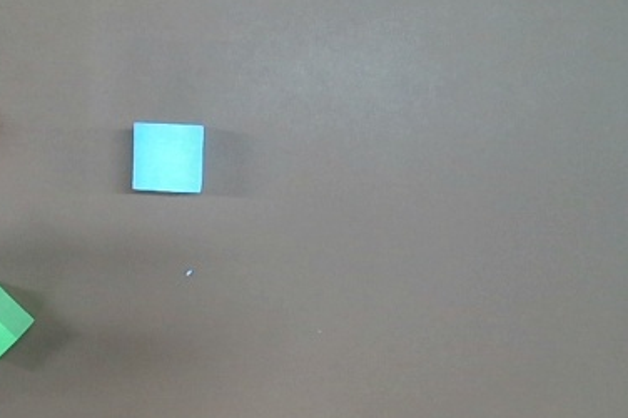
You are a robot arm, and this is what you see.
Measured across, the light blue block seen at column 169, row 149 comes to 6.0 centimeters.
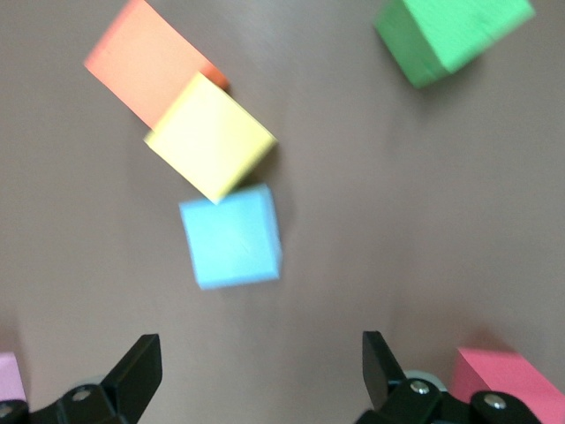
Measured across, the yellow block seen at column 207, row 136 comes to 6.7 centimeters.
